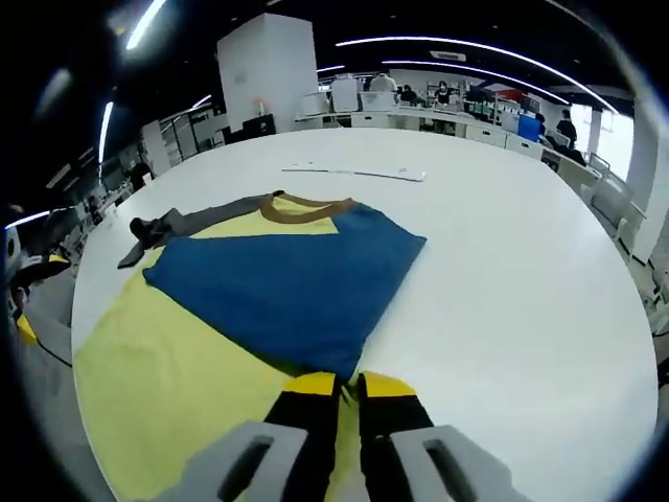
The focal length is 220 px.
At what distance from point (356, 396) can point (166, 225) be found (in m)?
0.393

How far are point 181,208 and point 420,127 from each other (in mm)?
4733

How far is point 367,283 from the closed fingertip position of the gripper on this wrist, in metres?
0.060

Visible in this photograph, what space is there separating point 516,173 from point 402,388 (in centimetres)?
58.6

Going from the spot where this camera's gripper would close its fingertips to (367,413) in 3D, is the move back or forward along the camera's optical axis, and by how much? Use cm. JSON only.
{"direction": "back", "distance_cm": 5.7}

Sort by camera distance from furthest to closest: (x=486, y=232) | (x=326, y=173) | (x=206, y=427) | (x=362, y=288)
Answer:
1. (x=326, y=173)
2. (x=486, y=232)
3. (x=362, y=288)
4. (x=206, y=427)

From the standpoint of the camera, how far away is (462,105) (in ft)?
11.982

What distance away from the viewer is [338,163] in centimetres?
42.3

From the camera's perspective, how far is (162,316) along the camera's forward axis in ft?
0.535

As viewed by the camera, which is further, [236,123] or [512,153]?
[236,123]

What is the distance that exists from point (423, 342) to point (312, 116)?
2.632 meters

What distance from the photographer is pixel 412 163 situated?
40.0 centimetres

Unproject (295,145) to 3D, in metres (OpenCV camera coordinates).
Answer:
(-0.166, -0.410, 0.644)

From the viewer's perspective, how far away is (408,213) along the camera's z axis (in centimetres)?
25.3

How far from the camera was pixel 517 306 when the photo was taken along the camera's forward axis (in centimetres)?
14.0

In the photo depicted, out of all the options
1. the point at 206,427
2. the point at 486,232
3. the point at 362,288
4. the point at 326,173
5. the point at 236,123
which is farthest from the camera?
the point at 236,123

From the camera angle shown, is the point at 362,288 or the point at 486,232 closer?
the point at 362,288

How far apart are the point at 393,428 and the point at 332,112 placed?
2.590 m

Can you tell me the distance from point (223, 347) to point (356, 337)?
0.100 metres

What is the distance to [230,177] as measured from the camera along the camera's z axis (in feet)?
1.566

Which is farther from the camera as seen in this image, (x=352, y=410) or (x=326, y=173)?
(x=326, y=173)

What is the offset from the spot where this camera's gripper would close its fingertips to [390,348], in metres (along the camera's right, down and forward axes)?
(0.018, -0.004, 0.006)

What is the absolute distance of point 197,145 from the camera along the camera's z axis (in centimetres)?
413.8

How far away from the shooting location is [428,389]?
11.0cm

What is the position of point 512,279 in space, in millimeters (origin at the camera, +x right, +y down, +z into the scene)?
(155, 10, 161)

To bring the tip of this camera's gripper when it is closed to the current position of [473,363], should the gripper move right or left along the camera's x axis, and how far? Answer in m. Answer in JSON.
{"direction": "right", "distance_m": 0.071}

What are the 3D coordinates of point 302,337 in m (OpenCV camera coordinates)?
(-0.028, 0.046, 0.140)
